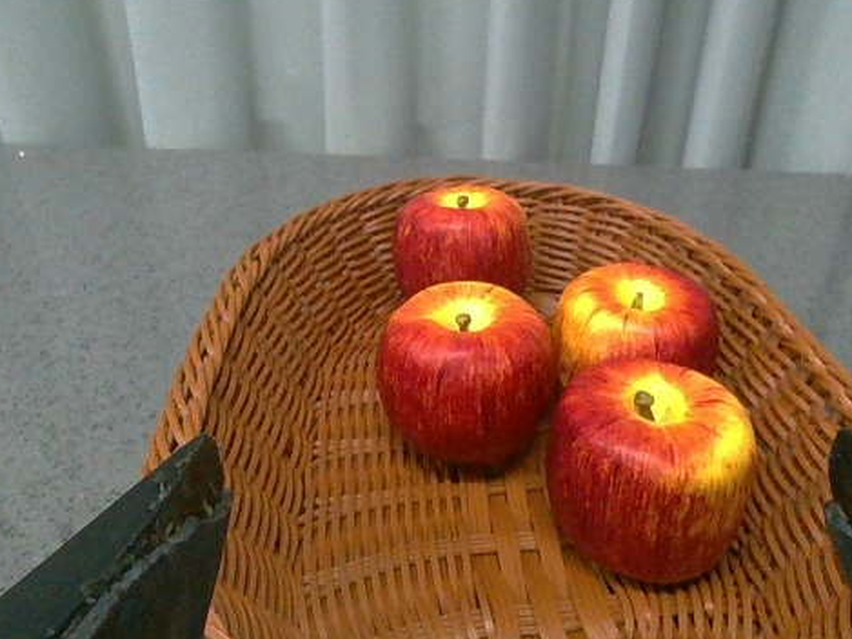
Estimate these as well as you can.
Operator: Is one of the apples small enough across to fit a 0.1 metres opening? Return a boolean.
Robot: True
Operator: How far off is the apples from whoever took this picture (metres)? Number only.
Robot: 0.261
